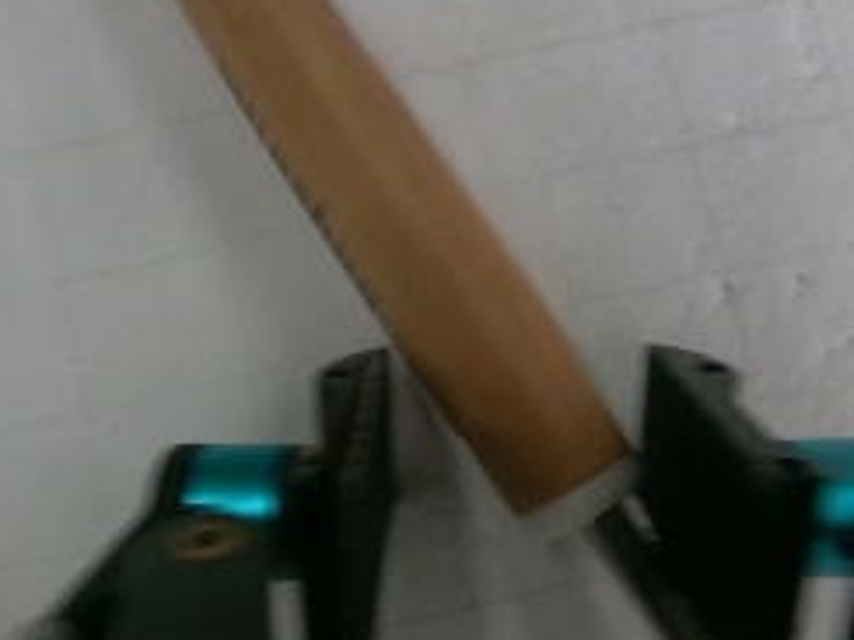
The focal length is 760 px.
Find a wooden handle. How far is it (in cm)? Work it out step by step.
Location: (449, 292)
Endpoints: (343, 263), (456, 185)
Span in pixels = √((456 - 343)² + (263 - 185)²) = 137 px
True span ≈ 1.8 cm
Distance = focal length × true span / span in pixels = 760 × 1.8 / 137 = 10.0 cm
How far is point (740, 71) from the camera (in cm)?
11.5
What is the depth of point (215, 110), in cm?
11.4
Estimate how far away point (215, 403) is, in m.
0.11
